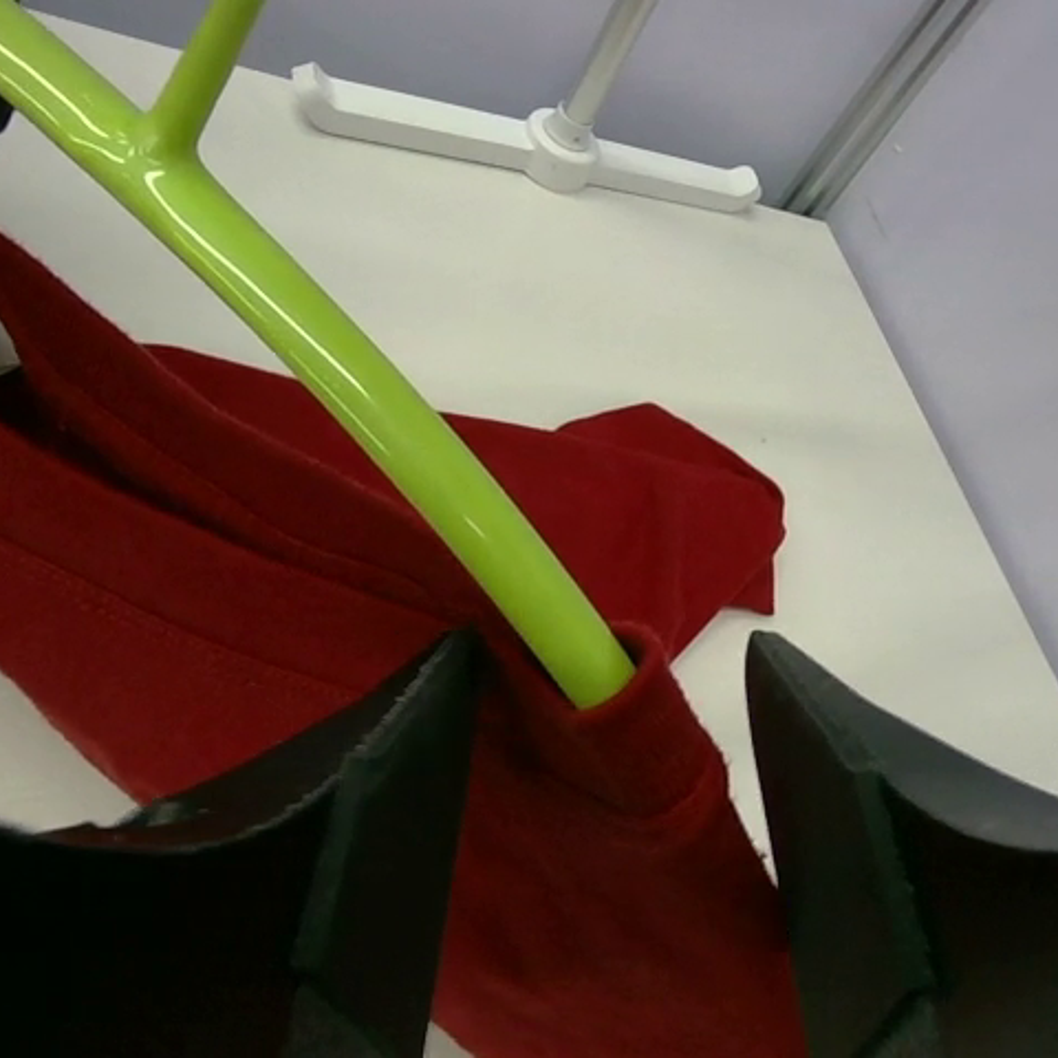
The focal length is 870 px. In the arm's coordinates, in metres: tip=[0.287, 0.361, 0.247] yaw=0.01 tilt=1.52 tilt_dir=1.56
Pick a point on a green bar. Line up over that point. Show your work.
Green bar: pixel (5, 45)
Going straight down, the gripper lands at: (324, 930)
Offset right in the picture: about -0.095 m
Offset up in the picture: about 0.017 m
Picture right, in the arm's axes = (cos(yaw), sin(yaw)) = (cos(0.01), sin(0.01)) = (1.000, 0.010)
Picture up, in the arm's axes = (-sin(yaw), cos(yaw)) = (-0.010, 1.000)
Move = offset right * picture right + offset up * picture up = -0.095 * (1.000, 0.010) + 0.017 * (-0.010, 1.000) = (-0.095, 0.016) m
Target = tip + move = (0.287, 0.361) + (-0.095, 0.016) = (0.192, 0.377) m
Distance to move = sqrt((-0.095)^2 + 0.016^2) = 0.096 m
Lined up before moving (within 0.02 m)? 0.096 >= 0.02, so no
